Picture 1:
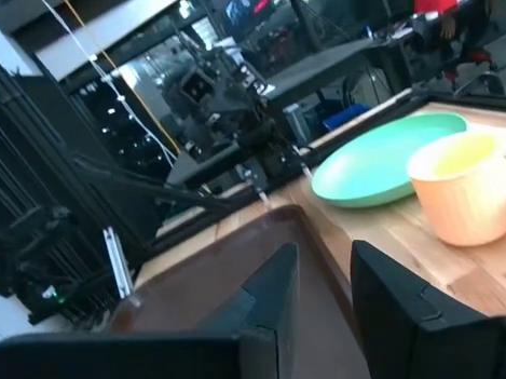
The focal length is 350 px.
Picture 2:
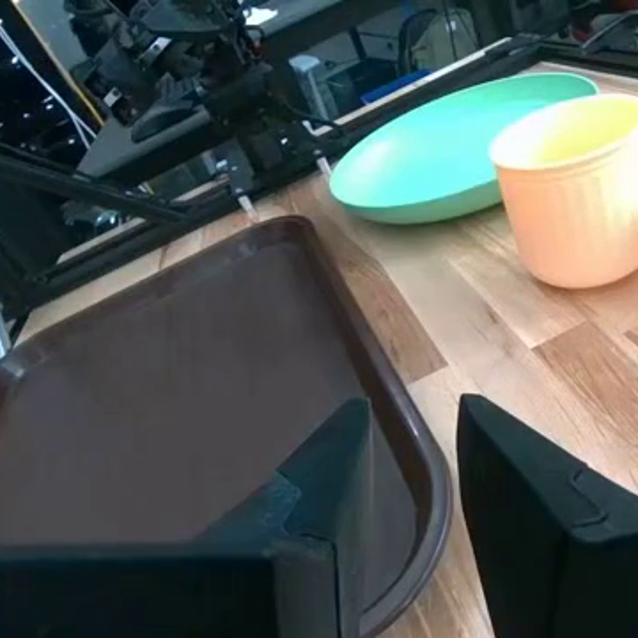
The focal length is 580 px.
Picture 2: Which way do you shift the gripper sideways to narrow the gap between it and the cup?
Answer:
right
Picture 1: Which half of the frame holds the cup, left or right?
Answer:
right
